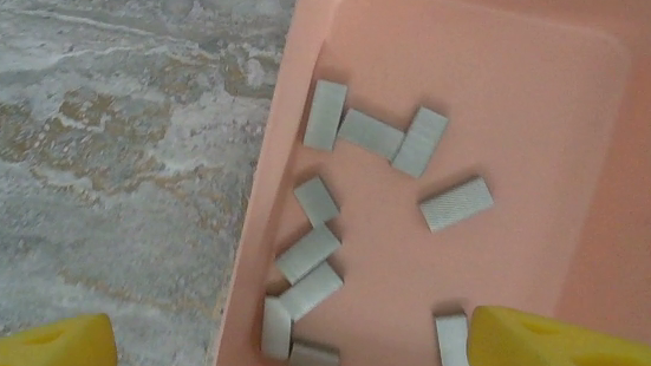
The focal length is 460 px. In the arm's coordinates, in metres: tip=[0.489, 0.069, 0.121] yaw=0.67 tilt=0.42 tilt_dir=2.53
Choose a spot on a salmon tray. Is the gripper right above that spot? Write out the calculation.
Salmon tray: at (261, 228)
Going straight down, the gripper lands at: (320, 235)
Offset right in the picture ≈ -0.021 m
Offset up in the picture ≈ 0.008 m
Picture right, in the arm's axes = (cos(yaw), sin(yaw)) = (cos(0.67), sin(0.67)) = (0.784, 0.621)
Picture up, in the arm's axes = (-sin(yaw), cos(yaw)) = (-0.621, 0.784)
Move = offset right × picture right + offset up × picture up = -0.021 × (0.784, 0.621) + 0.008 × (-0.621, 0.784) = (-0.021, -0.007) m
Target = tip + move = (0.489, 0.069) + (-0.021, -0.007) = (0.468, 0.062) m
Distance to move = √((-0.021)² + (-0.007)²) = 0.022 m
Lined up (within 0.02 m)? 0.022 ≥ 0.02, so no
